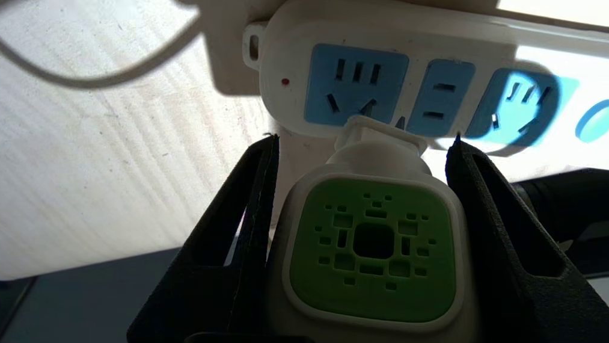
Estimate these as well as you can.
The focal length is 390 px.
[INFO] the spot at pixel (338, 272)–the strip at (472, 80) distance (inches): 4
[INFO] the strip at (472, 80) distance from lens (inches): 6
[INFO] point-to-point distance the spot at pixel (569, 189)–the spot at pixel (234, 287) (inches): 19
